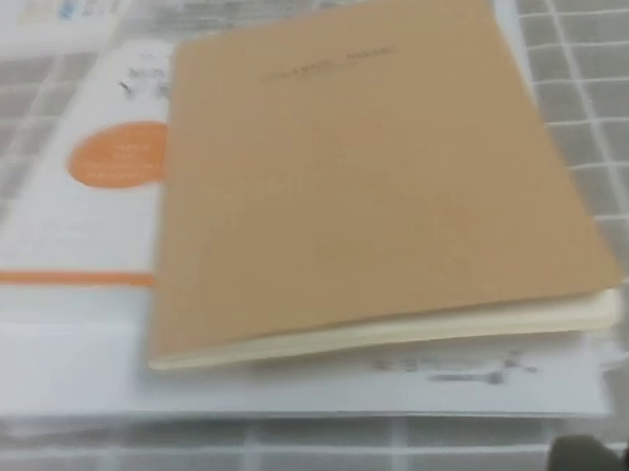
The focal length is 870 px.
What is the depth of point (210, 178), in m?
0.319
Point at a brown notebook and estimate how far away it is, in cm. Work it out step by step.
Pixel: (372, 191)
Opposite edges: (165, 191), (557, 154)
Span in the image = sqrt((557 - 165)^2 + (191 - 154)^2) = 394 px
Physical span: about 13.7 cm
Depth = focal length * physical span / span in the image = 870 * 13.7 / 394 = 30.3 cm
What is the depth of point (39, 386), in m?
0.287
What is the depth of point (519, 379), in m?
0.262
